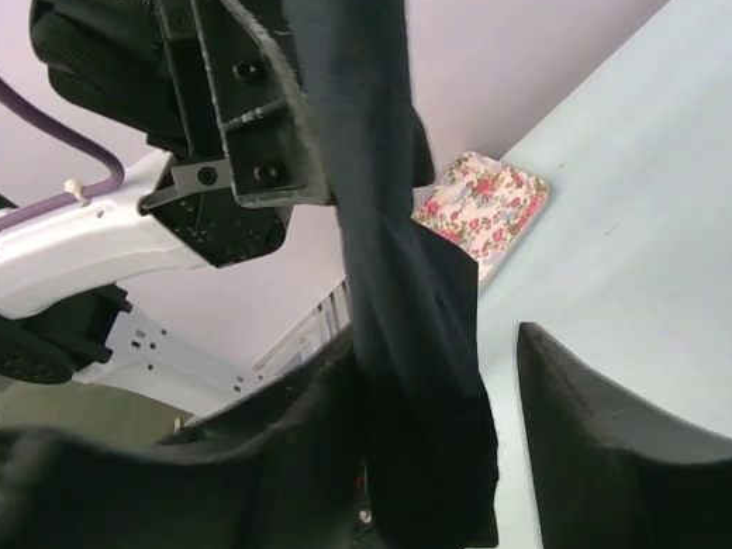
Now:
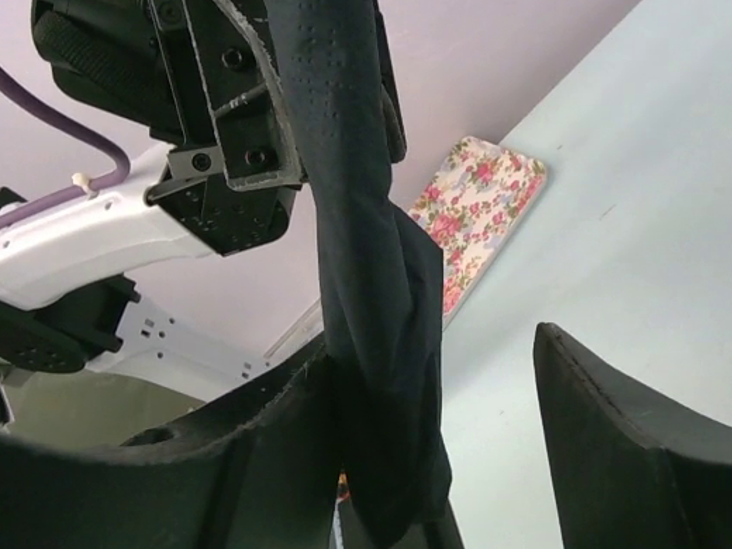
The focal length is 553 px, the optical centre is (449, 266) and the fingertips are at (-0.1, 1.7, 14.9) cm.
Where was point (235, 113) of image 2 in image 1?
[248, 127]
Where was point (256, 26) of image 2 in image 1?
[279, 39]
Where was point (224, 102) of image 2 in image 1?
[235, 115]
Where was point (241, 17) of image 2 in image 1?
[261, 30]
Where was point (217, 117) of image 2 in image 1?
[227, 130]
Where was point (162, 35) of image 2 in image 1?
[170, 44]
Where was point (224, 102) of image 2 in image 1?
[235, 115]
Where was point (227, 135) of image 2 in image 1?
[236, 149]
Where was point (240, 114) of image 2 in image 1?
[252, 128]
